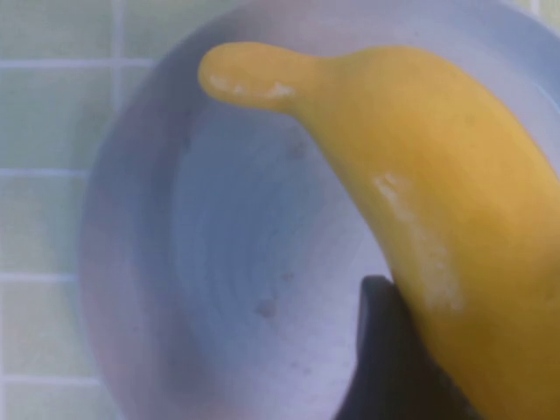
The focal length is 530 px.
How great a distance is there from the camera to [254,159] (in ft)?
0.66

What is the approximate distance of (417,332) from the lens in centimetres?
9.2

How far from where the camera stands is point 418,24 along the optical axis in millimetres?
189

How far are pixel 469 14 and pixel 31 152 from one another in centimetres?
17.1

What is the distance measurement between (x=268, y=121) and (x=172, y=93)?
0.04 meters

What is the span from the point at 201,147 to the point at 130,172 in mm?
28

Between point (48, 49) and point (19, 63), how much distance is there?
0.01m

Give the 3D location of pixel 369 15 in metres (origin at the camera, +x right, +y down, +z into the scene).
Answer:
(0.032, -0.073, 0.189)

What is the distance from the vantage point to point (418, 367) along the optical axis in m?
0.08

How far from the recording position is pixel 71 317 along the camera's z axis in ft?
0.69

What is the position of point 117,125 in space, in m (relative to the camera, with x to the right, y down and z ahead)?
(-0.060, -0.036, 0.199)

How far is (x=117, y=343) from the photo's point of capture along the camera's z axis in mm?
202

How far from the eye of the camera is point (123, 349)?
0.669 feet

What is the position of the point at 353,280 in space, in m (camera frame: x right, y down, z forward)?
(0.028, 0.022, 0.200)

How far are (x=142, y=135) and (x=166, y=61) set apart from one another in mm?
28

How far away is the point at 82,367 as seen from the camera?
0.697ft

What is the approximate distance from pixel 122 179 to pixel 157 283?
4.2 centimetres

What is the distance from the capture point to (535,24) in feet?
0.60
